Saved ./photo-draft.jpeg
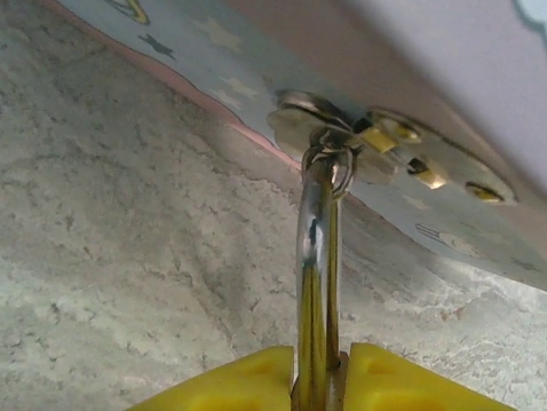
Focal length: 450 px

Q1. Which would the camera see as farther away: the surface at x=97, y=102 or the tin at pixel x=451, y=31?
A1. surface at x=97, y=102

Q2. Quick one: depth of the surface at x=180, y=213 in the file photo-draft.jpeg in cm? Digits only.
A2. 10.3

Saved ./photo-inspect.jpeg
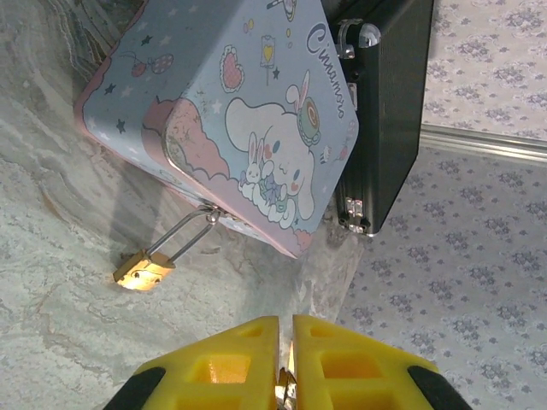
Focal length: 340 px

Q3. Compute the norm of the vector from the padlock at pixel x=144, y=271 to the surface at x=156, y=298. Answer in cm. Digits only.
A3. 5.0

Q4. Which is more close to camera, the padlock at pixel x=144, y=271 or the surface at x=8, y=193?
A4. surface at x=8, y=193

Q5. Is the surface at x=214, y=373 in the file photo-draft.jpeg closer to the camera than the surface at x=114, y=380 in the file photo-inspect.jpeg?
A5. yes

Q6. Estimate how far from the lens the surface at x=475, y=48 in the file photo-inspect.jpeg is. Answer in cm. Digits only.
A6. 59.5

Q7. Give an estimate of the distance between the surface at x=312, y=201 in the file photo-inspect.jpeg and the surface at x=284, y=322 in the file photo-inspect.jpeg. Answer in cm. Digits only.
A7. 26.6

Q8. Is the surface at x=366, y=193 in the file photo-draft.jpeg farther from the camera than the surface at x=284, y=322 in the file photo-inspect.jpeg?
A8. no

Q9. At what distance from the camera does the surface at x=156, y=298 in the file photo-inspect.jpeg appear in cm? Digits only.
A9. 25.1

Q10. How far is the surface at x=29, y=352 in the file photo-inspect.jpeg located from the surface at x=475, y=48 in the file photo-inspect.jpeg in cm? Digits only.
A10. 73.7

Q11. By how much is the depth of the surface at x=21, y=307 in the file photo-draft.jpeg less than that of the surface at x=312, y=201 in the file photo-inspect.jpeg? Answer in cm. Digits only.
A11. 16.4

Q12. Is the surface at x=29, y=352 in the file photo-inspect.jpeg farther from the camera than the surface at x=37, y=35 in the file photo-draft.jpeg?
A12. yes

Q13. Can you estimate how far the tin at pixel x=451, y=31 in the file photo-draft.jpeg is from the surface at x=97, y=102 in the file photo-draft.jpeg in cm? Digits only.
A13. 7.2

